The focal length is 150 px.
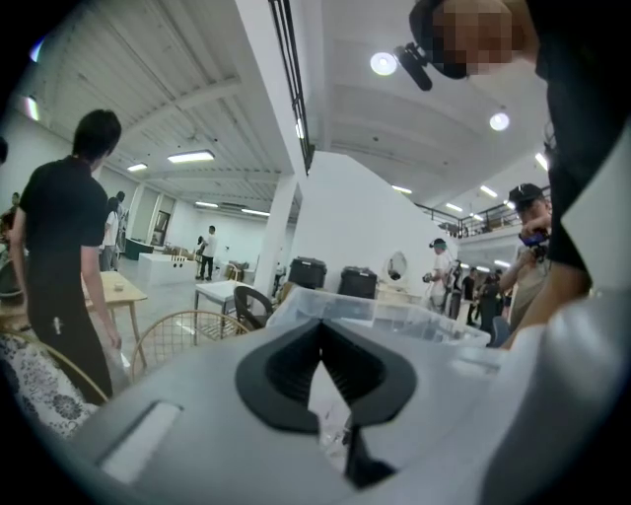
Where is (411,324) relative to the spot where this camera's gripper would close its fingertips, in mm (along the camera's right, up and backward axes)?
(458, -332, -502)

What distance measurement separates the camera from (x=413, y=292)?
3.063m

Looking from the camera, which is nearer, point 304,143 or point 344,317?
point 344,317

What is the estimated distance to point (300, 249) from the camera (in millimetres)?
3072

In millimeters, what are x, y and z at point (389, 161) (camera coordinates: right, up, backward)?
(3219, 3770, -5672)

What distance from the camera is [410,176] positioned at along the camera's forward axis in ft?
20.026

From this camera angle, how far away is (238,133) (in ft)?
5.622

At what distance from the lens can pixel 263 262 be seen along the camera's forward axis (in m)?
2.136

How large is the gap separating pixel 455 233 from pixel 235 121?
735.3 cm

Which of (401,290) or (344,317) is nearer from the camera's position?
(344,317)

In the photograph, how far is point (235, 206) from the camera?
4768 millimetres

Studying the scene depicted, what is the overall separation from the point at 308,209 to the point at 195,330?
9.507ft

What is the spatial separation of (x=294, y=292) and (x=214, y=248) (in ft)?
15.529

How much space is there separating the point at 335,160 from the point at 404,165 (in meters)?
4.375

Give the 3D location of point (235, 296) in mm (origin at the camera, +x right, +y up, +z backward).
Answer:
(-661, -405, -1075)

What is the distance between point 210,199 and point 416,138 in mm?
7766

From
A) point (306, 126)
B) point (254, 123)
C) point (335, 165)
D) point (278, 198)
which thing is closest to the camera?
point (254, 123)

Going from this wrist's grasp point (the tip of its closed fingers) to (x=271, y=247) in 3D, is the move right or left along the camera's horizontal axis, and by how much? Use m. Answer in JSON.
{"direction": "left", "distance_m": 0.692}

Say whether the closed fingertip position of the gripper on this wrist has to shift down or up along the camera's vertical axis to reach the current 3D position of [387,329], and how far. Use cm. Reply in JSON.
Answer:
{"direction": "down", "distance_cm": 35.1}

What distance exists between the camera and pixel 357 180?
10.758ft

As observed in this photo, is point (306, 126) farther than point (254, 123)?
Yes

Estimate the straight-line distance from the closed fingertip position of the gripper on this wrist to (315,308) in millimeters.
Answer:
569

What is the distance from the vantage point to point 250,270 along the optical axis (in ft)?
16.293

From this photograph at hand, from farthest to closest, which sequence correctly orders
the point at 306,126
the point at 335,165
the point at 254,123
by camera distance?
the point at 335,165 → the point at 306,126 → the point at 254,123

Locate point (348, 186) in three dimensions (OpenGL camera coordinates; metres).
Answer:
(0.722, 1.371, -3.252)

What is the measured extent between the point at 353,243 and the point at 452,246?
2.897m

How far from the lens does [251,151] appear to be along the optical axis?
7.028ft
